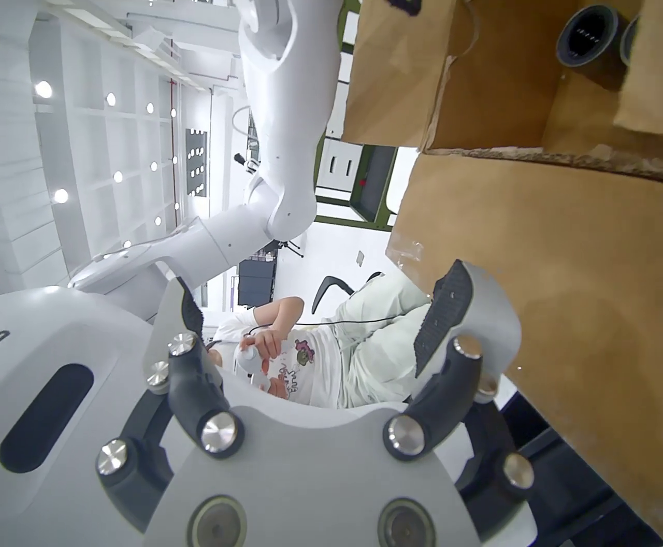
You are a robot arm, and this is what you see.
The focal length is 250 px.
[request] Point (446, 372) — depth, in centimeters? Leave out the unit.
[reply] 6.6
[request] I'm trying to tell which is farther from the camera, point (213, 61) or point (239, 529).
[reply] point (213, 61)
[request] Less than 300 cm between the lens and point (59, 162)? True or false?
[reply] False.
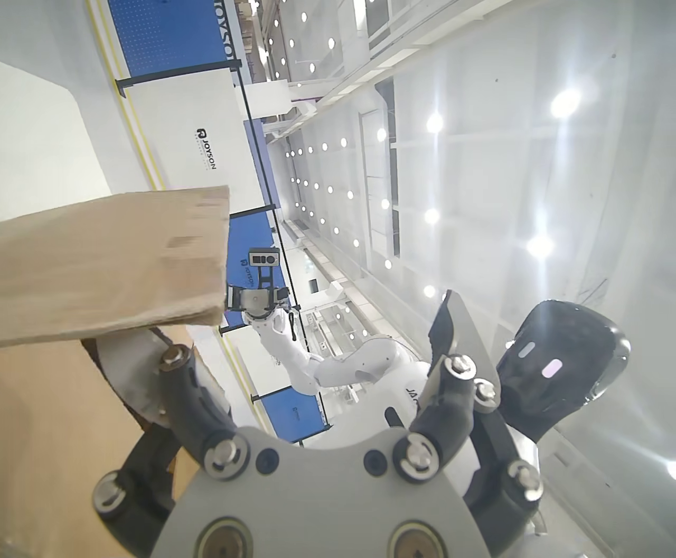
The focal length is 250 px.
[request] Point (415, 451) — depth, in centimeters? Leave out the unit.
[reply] 5.7
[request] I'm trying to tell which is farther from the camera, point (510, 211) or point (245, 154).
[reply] point (510, 211)
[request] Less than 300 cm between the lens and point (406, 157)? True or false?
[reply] False.
